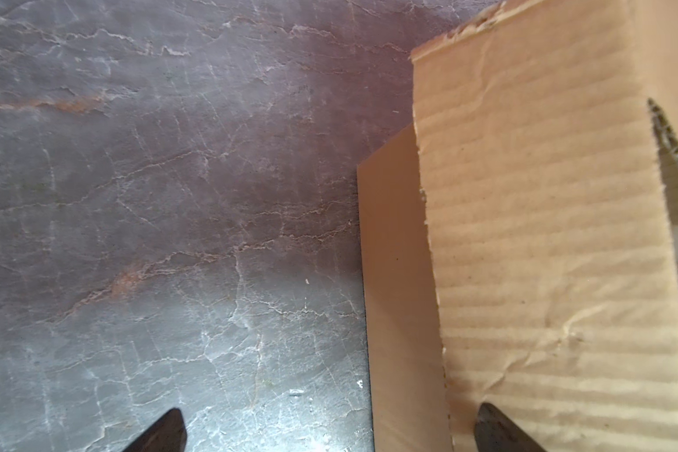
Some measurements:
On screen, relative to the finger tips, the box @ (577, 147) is higher.
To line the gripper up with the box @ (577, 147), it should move 0.07 metres right and 0.08 metres up.
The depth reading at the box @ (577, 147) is 0.08 metres.
